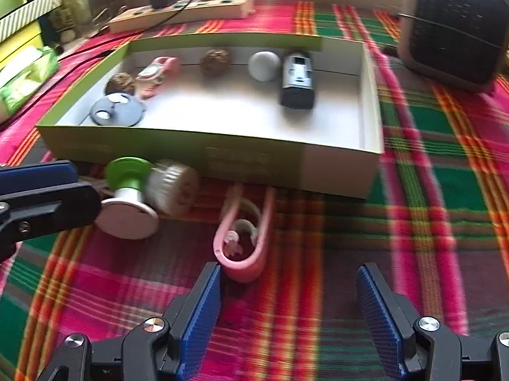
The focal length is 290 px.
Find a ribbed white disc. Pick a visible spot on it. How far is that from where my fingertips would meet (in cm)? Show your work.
Where the fingertips would meet: pixel (290, 275), depth ≈ 12.9 cm
Ribbed white disc: pixel (174, 182), depth ≈ 12.8 cm
Ahead = object depth - fingertip depth = 12.8 - 12.9 = -0.1 cm
Right of the fingertips ≈ -5.5 cm
Down from the fingertips ≈ -4.3 cm
Total distance = sqrt(ahead^2 + right^2 + down^2) = sqrt((-0.1)^2 + (-5.5)^2 + (-4.3)^2) = 7.0 cm
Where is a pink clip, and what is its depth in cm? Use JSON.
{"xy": [243, 237], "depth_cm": 13.7}
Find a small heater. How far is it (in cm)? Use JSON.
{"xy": [458, 23], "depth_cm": 19.6}
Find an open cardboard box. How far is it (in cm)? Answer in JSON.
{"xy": [207, 154], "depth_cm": 14.5}
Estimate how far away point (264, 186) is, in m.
0.158
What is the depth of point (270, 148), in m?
0.135
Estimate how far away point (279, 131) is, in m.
0.188
